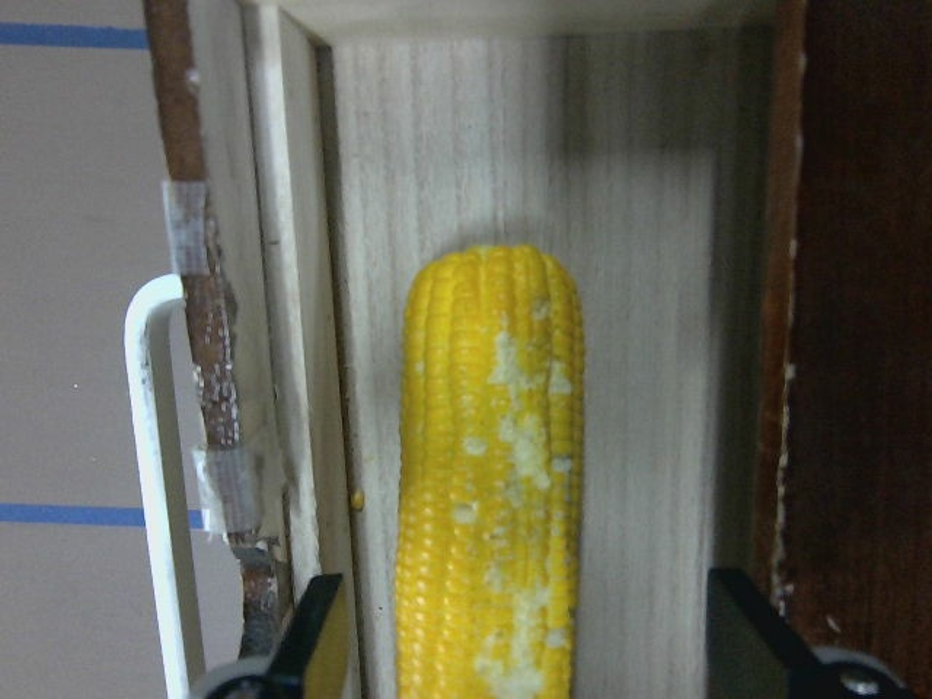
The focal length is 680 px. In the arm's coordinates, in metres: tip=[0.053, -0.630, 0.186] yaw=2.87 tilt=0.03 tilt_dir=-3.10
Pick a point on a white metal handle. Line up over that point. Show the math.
White metal handle: pixel (153, 305)
Going straight down, the gripper lands at: (514, 558)
Gap right in the picture ≈ -0.099 m
Gap up in the picture ≈ 0.069 m
Picture right, in the arm's axes = (cos(yaw), sin(yaw)) = (cos(2.87), sin(2.87)) = (-0.963, 0.268)
Picture up, in the arm's axes = (-sin(yaw), cos(yaw)) = (-0.268, -0.963)
Move = gap right · picture right + gap up · picture up = -0.099 · (-0.963, 0.268) + 0.069 · (-0.268, -0.963) = (0.077, -0.093) m
Target = tip + move = (0.053, -0.630) + (0.077, -0.093) = (0.130, -0.723) m
Distance to move = √(0.077² + (-0.093)²) = 0.121 m
Lined up before the move (within 0.02 m)? 0.121 ≥ 0.02, so no
